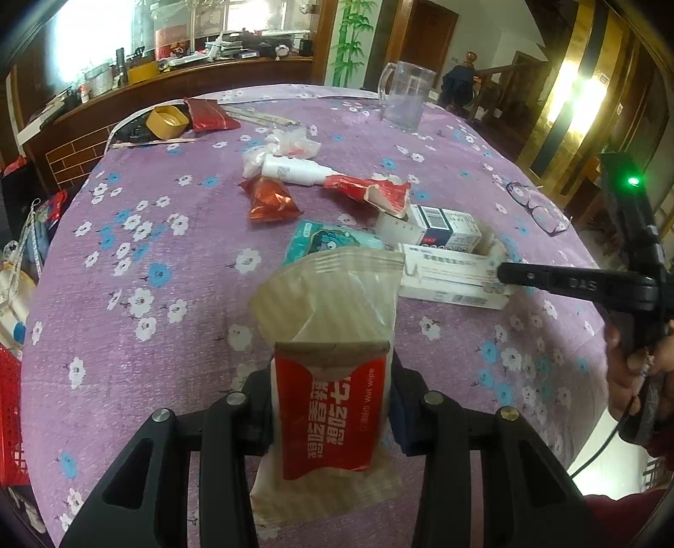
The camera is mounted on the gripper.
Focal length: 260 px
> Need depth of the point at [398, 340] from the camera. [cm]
18.8cm
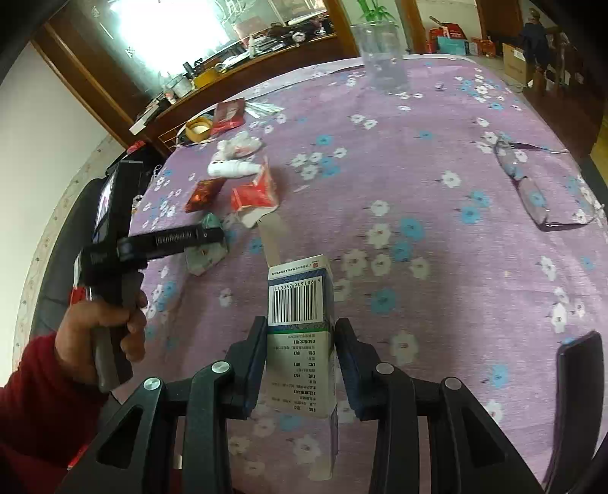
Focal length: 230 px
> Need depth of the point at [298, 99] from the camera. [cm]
43.0cm
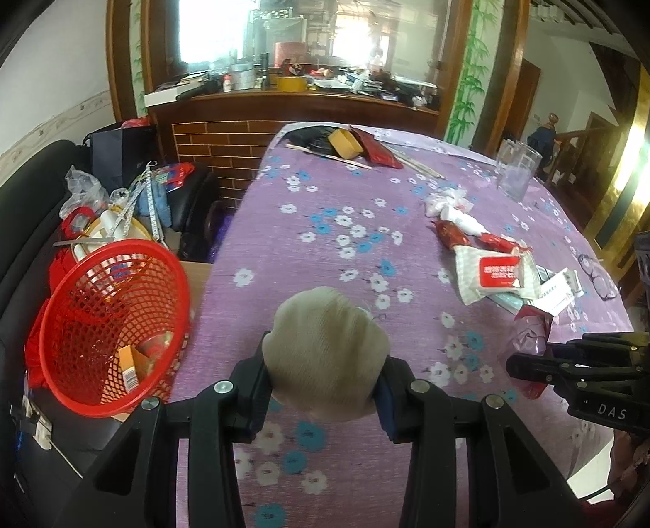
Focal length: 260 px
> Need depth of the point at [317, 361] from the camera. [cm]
8.2cm
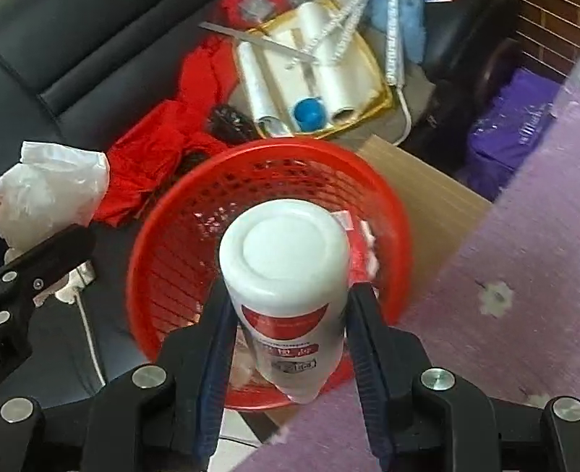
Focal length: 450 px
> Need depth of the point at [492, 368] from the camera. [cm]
24.9cm
